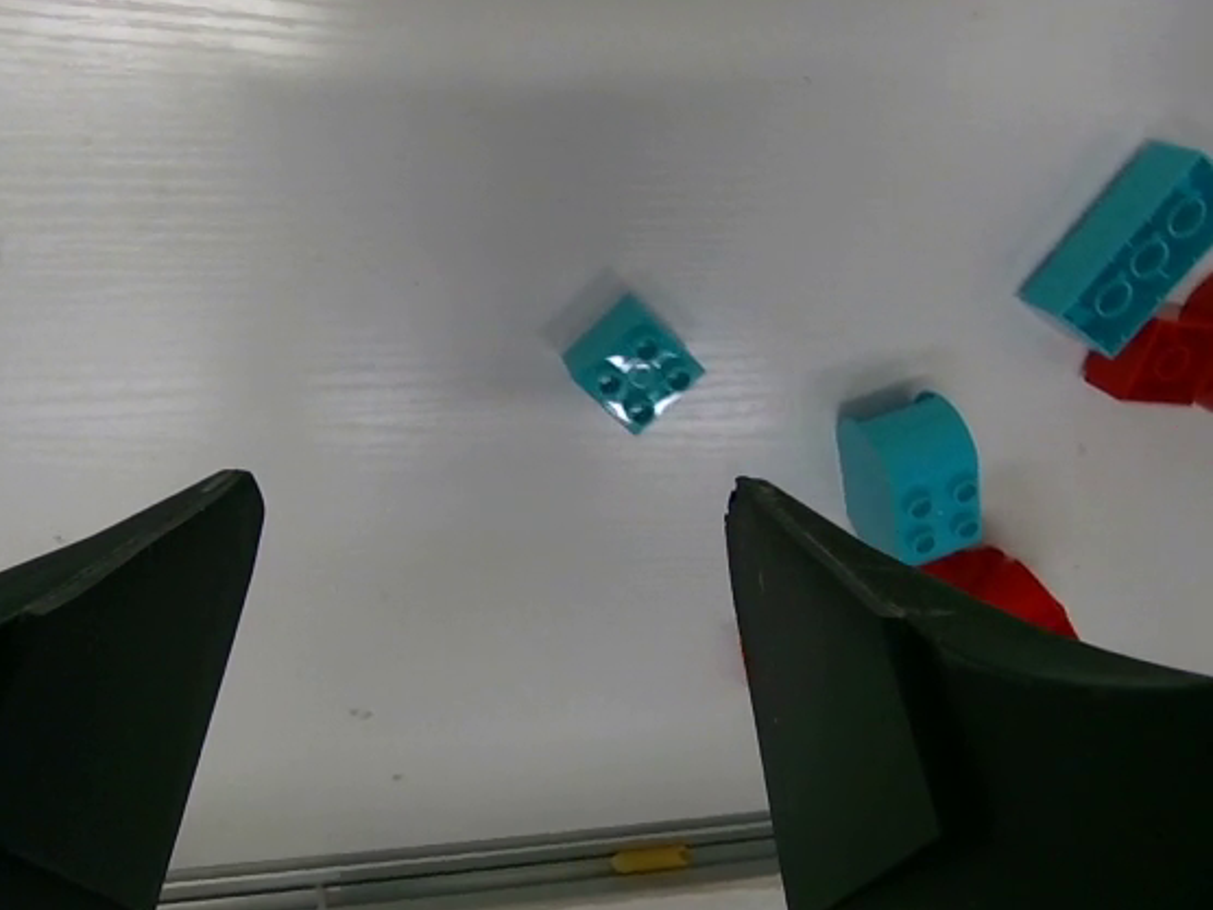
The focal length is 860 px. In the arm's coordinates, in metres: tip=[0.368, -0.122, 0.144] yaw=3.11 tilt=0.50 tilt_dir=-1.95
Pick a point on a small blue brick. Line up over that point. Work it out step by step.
Small blue brick: pixel (1142, 236)
Going straight down, the gripper lands at: (422, 287)
Offset right in the picture ≈ 0.234 m
Offset up in the picture ≈ 0.012 m
Picture right, in the arm's axes = (cos(yaw), sin(yaw)) = (cos(3.11), sin(3.11)) = (-1.000, 0.032)
Picture up, in the arm's axes = (-sin(yaw), cos(yaw)) = (-0.032, -1.000)
Move = offset right × picture right + offset up × picture up = 0.234 × (-1.000, 0.032) + 0.012 × (-0.032, -1.000) = (-0.234, -0.005) m
Goal = tip + move = (0.368, -0.122) + (-0.234, -0.005) = (0.134, -0.127) m
Distance to move = √((-0.234)² + (-0.005)²) = 0.234 m
Lined up before the move (within 0.02 m)? 0.234 ≥ 0.02, so no
